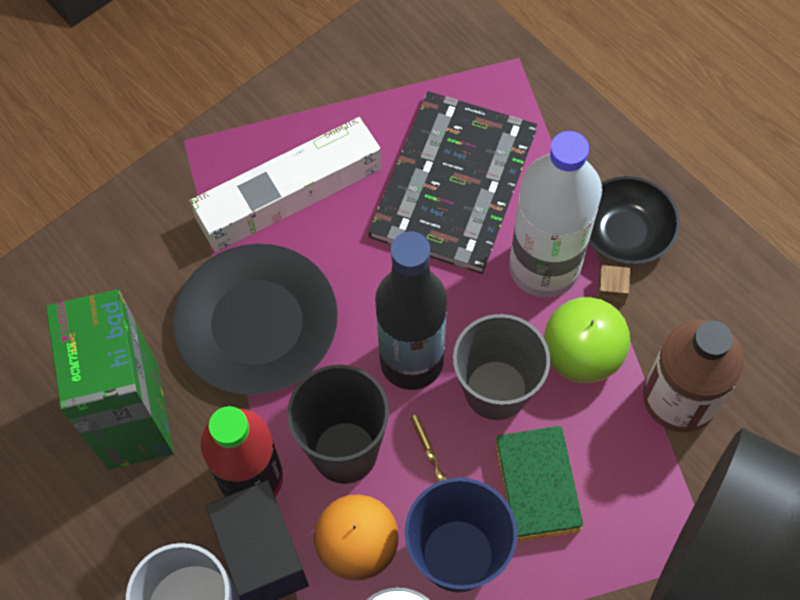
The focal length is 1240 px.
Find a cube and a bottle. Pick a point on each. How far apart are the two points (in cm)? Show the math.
Cube: pixel (613, 284), depth ≈ 115.9 cm
Bottle: pixel (554, 218), depth ≈ 104.4 cm
Gap in the image plane ≈ 8.8 cm
Depth gap = 115.9 - 104.4 = 11.5 cm
Straight-line distance = sqrt(gap in the image plane^2 + depth gap^2) = sqrt(8.8^2 + 11.5^2) = 14.5 cm
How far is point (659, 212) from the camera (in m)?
1.207
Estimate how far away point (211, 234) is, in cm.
117.4
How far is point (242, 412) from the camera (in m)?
0.983
